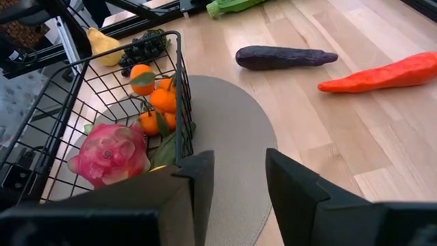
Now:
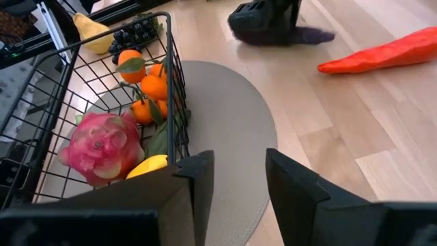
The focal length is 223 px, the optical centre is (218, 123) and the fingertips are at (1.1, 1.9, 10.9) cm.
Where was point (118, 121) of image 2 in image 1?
[127, 132]
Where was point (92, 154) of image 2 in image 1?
[101, 163]
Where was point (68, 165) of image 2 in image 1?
[77, 172]
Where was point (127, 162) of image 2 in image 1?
[134, 171]
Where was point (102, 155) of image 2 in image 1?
[110, 164]
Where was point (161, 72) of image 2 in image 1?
[170, 86]
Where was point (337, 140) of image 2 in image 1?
[336, 157]
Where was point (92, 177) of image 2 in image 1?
[100, 185]
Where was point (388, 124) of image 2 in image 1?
[385, 142]
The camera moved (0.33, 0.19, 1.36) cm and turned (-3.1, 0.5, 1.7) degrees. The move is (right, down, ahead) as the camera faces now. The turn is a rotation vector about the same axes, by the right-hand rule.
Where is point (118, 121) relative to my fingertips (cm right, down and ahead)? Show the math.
Same point in image 1: (127, 132)
Lens distortion: small
Corrected for the turn = (127, 132) rotated by (3.1, -0.5, -1.7) degrees = (125, 123)
Parallax in x = 125 − 118 = 7 px, too small to triangulate
Depth ≈ 26.7 cm
Right of the camera ≈ -12.1 cm
Down from the camera ≈ -0.1 cm
Offset = (right, down, depth) − fingertips = (-12.1, -0.1, 26.7) − (1.1, 1.9, 10.9) = (-13.2, -2.0, 15.8) cm
Between the fingers? no
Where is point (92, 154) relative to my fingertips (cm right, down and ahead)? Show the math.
Same point in image 1: (101, 163)
Lens distortion: small
Corrected for the turn = (101, 163) rotated by (3.1, -0.5, -1.7) degrees = (101, 154)
Parallax in x = 101 − 92 = 9 px, too small to triangulate
Depth ≈ 24.1 cm
Right of the camera ≈ -13.8 cm
Down from the camera ≈ 3.5 cm
Offset = (right, down, depth) − fingertips = (-13.8, 3.5, 24.1) − (1.1, 1.9, 10.9) = (-14.9, 1.6, 13.2) cm
Between the fingers? no
